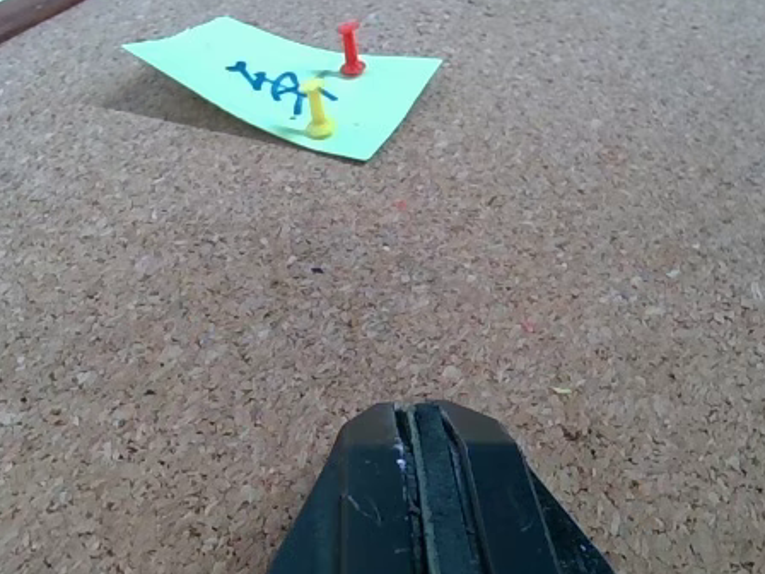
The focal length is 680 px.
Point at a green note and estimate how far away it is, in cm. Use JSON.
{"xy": [239, 67], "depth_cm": 19.2}
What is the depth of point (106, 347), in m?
0.12
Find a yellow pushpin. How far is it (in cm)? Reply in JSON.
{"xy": [320, 127], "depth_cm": 17.3}
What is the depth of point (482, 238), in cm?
14.7
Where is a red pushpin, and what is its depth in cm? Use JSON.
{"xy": [354, 67], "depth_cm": 19.2}
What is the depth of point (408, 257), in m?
0.14
